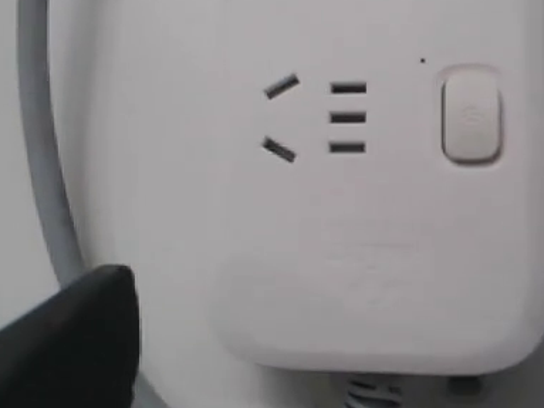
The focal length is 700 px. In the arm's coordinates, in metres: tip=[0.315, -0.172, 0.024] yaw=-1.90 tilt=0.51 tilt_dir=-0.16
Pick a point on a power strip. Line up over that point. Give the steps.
Power strip: at (388, 270)
Spot straight below the gripper: (378, 330)
Gap right in the picture ≈ 0.001 m
Gap up in the picture ≈ 0.011 m
Picture right, in the arm's axes = (cos(yaw), sin(yaw)) = (cos(-1.90), sin(-1.90)) = (-0.323, -0.946)
Picture up, in the arm's axes = (-sin(yaw), cos(yaw)) = (0.946, -0.323)
Move = gap right · picture right + gap up · picture up = 0.001 · (-0.323, -0.946) + 0.011 · (0.946, -0.323) = (0.010, -0.004) m
Target = tip + move = (0.315, -0.172) + (0.010, -0.004) = (0.325, -0.176) m
Length of the move = √(0.010² + (-0.004)²) = 0.011 m
Already lined up (within 0.02 m)? 0.011 < 0.02, so yes
